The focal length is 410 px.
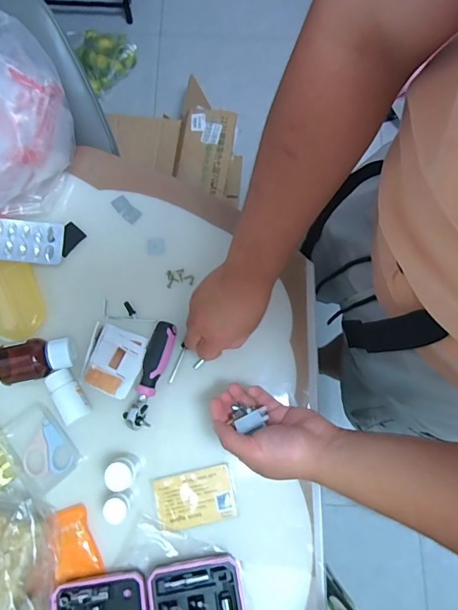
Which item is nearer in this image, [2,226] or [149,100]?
[2,226]

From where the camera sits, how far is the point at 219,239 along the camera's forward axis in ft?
1.71

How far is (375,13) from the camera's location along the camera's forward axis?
0.24 m

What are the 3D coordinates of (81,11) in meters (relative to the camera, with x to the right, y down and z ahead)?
(-0.531, -1.055, 1.387)

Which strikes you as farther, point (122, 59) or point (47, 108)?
point (122, 59)

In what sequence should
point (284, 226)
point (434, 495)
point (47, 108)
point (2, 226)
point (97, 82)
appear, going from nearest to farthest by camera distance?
point (434, 495), point (284, 226), point (47, 108), point (2, 226), point (97, 82)

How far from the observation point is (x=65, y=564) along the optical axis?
43.9 centimetres

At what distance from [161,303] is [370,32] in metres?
0.35

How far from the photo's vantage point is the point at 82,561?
17.38 inches

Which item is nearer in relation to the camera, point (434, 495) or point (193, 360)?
point (434, 495)

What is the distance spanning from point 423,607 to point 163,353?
3.822ft

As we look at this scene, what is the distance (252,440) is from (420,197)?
0.817 feet

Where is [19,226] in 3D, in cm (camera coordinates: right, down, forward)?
(-26.5, -9.9, 49.4)

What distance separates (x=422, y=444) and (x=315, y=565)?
8.58 inches

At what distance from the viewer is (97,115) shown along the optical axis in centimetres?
51.0

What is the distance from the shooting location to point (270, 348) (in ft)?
1.66

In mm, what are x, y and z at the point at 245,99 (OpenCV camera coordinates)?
(53, -720, 1406)

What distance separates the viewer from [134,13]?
4.808ft

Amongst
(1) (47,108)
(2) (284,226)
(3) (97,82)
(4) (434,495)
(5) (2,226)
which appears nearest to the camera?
(4) (434,495)

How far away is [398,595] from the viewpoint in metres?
1.18

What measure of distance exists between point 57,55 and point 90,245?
0.786ft

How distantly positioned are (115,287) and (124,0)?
1.45 metres

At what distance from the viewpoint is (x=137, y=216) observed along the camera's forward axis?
0.53 m
